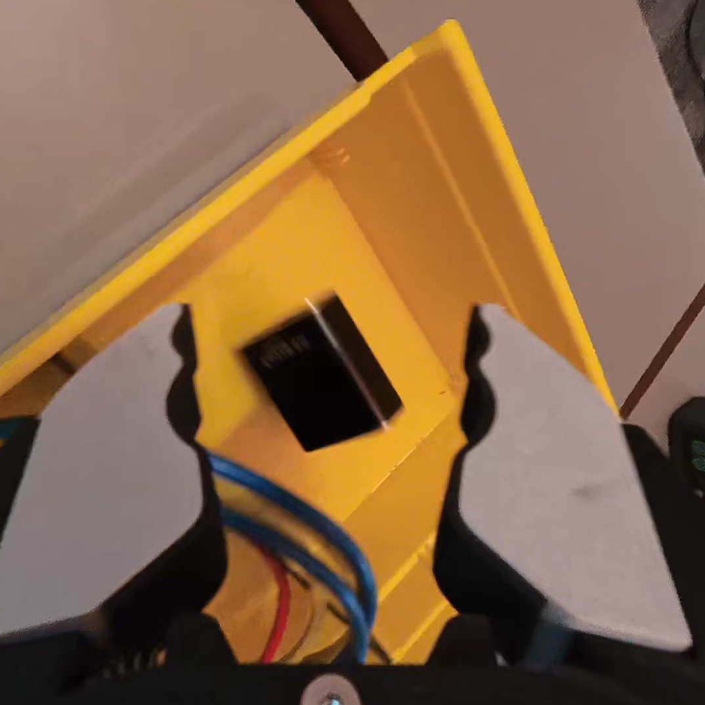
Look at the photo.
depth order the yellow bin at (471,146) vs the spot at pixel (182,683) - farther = The yellow bin at (471,146)
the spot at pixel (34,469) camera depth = 7.8 cm
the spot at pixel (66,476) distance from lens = 7.7 cm
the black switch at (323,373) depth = 22.1 cm
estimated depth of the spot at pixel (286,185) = 24.1 cm
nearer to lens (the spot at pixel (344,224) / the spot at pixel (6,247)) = The spot at pixel (6,247)
